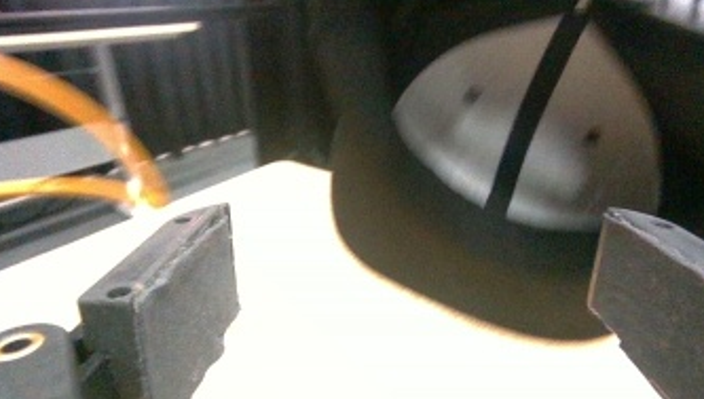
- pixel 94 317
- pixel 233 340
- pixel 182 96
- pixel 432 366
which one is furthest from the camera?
pixel 182 96

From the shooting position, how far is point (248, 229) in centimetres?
55.7

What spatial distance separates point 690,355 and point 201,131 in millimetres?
2703

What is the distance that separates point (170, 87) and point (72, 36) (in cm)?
129.9

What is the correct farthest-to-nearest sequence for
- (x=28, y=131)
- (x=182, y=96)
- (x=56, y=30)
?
1. (x=182, y=96)
2. (x=28, y=131)
3. (x=56, y=30)

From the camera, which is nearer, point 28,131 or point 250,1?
point 250,1

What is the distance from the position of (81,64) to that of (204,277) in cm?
207.2

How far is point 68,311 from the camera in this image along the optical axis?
1.370 feet

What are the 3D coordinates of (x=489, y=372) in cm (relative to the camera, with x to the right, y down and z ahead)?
(10.6, 13.4, 34.4)

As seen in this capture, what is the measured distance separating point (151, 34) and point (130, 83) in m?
1.058

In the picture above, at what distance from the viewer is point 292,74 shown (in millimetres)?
1568

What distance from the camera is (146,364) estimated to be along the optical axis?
0.068 m

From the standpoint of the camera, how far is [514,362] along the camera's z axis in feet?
1.160

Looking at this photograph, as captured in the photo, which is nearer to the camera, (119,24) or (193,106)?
(119,24)

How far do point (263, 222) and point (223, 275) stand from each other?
1.584ft

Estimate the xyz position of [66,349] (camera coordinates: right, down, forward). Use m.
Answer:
(-0.038, 0.020, 0.062)

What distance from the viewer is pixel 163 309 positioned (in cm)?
7.2

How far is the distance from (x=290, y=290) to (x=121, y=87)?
209.2 cm

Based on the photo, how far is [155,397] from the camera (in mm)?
69

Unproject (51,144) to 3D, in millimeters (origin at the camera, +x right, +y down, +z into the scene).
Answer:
(-1034, -188, 1629)

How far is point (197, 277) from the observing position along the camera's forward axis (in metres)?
0.084

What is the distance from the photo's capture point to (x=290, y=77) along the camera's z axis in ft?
5.170

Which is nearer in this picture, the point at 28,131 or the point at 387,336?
the point at 387,336
